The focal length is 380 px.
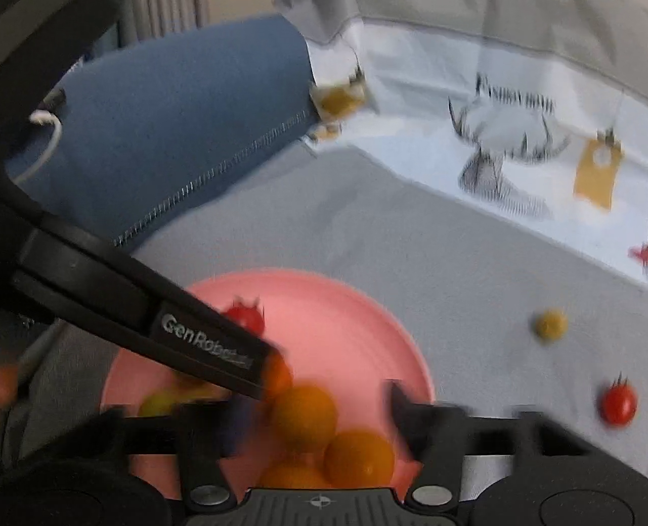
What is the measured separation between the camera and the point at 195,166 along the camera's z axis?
34.6 centimetres

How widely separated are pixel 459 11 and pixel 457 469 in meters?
0.560

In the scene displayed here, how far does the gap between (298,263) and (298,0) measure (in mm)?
466

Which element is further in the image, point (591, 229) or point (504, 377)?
point (591, 229)

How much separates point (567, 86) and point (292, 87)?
14.51 inches

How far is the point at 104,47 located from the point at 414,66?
2.017 feet

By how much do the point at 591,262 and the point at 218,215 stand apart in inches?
15.30

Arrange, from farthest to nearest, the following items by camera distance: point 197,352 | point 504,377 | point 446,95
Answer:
point 446,95
point 504,377
point 197,352

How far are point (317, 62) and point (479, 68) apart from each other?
0.227 metres

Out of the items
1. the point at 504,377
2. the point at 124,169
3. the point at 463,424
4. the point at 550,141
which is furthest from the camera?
the point at 550,141

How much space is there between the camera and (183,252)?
297 mm

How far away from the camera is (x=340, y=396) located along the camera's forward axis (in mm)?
222

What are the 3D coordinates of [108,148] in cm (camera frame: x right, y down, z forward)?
(-16.5, -9.2, 24.9)

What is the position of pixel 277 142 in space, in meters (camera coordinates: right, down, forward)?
(-0.058, -0.151, 0.457)

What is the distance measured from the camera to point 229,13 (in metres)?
0.801

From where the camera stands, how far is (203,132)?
340mm

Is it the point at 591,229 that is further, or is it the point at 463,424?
the point at 591,229

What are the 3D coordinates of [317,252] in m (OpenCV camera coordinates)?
(-0.006, -0.009, 0.328)

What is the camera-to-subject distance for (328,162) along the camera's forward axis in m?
0.430

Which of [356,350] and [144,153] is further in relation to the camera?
[144,153]

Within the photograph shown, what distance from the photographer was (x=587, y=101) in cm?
38.7

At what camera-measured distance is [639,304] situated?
0.969 ft

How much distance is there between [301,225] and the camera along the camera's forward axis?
34.9 cm
